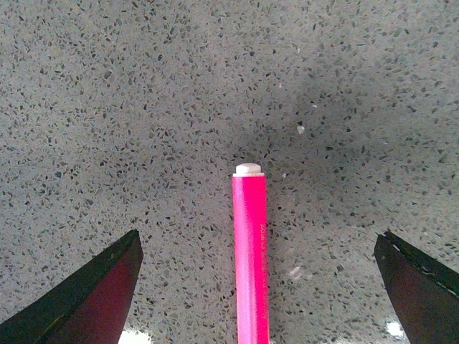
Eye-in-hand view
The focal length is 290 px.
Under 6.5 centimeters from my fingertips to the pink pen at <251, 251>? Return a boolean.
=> true
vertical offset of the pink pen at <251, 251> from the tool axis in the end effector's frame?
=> 2.8 centimeters down
